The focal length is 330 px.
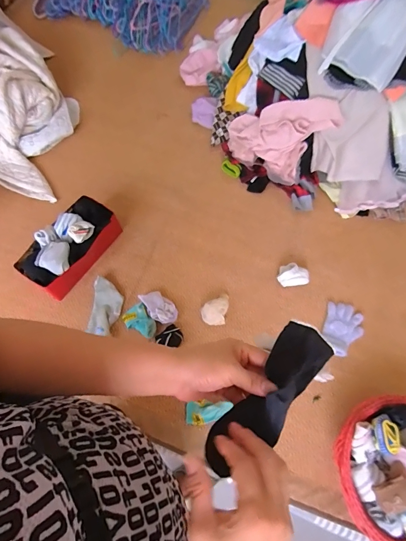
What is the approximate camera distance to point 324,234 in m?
0.979

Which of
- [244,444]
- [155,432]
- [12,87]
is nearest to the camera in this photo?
[244,444]

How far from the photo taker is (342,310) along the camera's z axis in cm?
86.6

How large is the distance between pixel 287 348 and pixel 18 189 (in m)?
1.050

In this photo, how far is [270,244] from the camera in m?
1.005

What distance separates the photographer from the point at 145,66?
1258 millimetres

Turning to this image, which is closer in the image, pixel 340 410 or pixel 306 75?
pixel 340 410

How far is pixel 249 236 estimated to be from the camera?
1.041m

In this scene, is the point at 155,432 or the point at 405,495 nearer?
the point at 405,495

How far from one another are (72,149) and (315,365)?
1.134 meters

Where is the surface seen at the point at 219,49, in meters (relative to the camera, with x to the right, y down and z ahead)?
(0.061, -0.822, 1.215)

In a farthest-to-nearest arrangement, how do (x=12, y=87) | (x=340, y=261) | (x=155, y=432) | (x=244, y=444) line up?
(x=12, y=87) > (x=340, y=261) > (x=155, y=432) > (x=244, y=444)

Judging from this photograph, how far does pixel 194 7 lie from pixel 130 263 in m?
1.151

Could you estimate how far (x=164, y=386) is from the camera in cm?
36.3

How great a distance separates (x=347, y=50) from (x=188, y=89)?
56.8cm

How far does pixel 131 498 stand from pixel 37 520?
0.489ft

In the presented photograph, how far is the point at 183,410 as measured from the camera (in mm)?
772

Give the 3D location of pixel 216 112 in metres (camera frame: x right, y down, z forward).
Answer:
(0.048, -0.543, 1.117)

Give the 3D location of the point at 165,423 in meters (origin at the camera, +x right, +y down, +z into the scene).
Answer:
(-0.089, 0.364, 0.775)

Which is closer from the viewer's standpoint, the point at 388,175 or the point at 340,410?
the point at 340,410

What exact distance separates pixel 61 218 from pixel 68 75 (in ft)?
2.493

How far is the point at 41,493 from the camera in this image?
216 millimetres

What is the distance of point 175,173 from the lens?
1.111m
